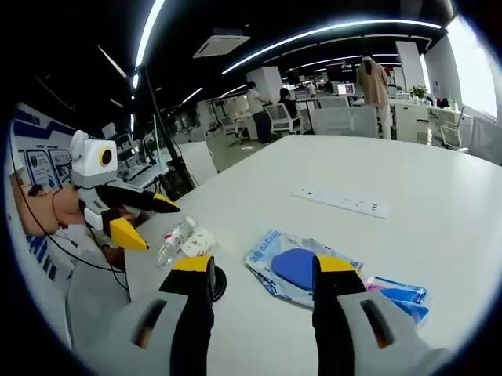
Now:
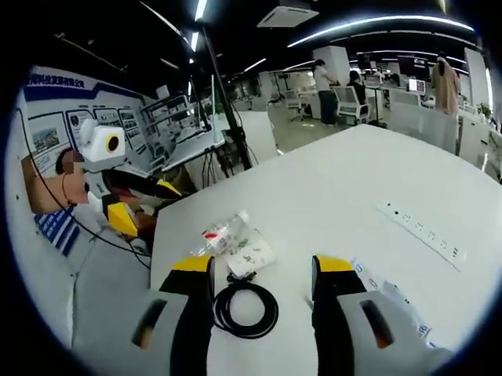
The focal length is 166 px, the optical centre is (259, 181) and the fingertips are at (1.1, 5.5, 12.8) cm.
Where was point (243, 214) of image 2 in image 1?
[190, 219]
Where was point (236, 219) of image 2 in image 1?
[185, 223]
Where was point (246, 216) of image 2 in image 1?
[193, 220]
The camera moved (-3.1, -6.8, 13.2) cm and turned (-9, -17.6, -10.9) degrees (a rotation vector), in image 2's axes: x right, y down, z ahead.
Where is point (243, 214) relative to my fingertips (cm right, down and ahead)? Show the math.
In image 1: (190, 219)
Lens distortion: small
Without the rotation = (190, 219) rotated by (9, 17.6, 10.9) degrees = (242, 183)
Parallax in y = 183 - 214 = -31 px
Pixels from centre = 183 - 181 = 2 px
Depth = (focal length * move down - pixels from centre * move ahead) / parallax = (166 * (-6.8) - 2 * 13.2) / (-31) = (-1128.8 - 26.4) / (-31) = -1155.2 / (-31) = 37.3 cm
Right of the camera = (x - centre x) * depth / focal length = (243 - 259) * 37.3 / 166 = -3.6 cm
Down from the camera = (y - centre y) * depth / focal length = (214 - 181) * 37.3 / 166 = 7.4 cm
Offset = (right, down, depth) - fingertips = (-3.6, 7.4, 37.3) - (1.1, 5.5, 12.8) = (-4.7, 1.9, 24.5) cm
Between the fingers? no
